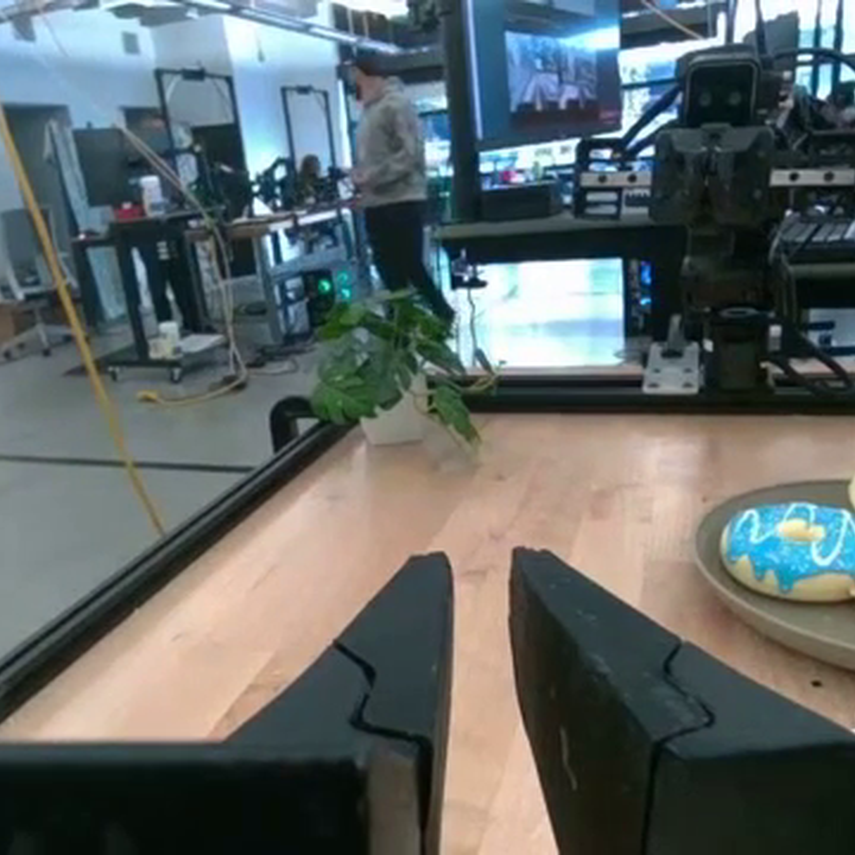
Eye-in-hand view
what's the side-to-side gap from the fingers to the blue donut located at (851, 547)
Right by 22.6 centimeters

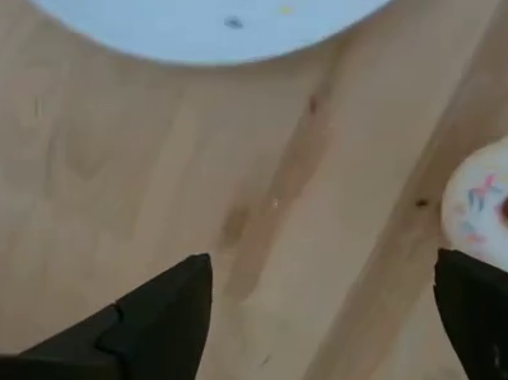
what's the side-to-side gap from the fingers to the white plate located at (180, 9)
Left by 4.5 centimeters

